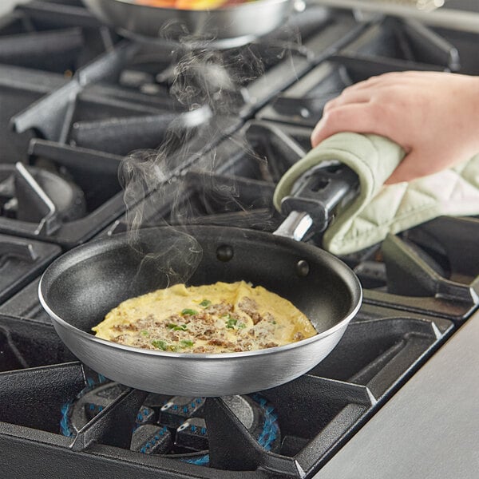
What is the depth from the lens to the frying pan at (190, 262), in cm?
138.8
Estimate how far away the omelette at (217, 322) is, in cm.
136.0
